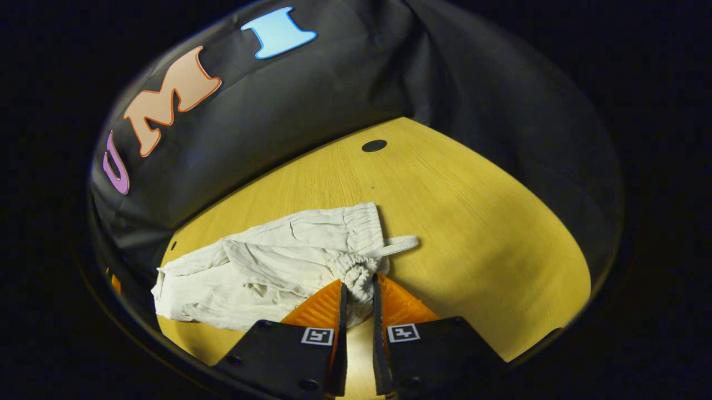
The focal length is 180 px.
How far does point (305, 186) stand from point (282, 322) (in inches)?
11.32

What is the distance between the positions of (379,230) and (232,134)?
47.5cm

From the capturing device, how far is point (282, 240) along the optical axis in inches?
8.43

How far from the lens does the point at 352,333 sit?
0.363 ft

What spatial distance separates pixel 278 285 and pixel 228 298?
0.096 meters

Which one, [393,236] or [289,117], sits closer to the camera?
[393,236]

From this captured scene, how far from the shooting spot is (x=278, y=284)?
0.152m

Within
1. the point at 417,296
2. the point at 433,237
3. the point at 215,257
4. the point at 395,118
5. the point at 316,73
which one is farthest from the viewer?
the point at 395,118

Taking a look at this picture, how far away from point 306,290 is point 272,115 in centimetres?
44.3

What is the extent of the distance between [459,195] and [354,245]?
14.0 cm

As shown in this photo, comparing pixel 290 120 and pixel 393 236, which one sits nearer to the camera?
pixel 393 236

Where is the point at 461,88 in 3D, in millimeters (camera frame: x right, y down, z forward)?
(330, -413, 370)

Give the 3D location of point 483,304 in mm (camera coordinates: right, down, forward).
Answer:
(104, 92, 95)

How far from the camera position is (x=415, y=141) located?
322 millimetres

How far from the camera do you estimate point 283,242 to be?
21.1cm

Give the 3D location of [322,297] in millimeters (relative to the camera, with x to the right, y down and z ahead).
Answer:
(-23, 70, 102)

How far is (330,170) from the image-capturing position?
1.117 feet

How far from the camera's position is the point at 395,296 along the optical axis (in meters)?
0.101

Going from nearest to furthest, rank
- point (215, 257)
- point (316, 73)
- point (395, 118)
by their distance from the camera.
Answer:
point (215, 257)
point (316, 73)
point (395, 118)

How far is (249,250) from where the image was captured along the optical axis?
0.616ft

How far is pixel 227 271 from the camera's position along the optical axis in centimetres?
19.7

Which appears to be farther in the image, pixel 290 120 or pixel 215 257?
pixel 290 120

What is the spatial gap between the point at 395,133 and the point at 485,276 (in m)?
0.369
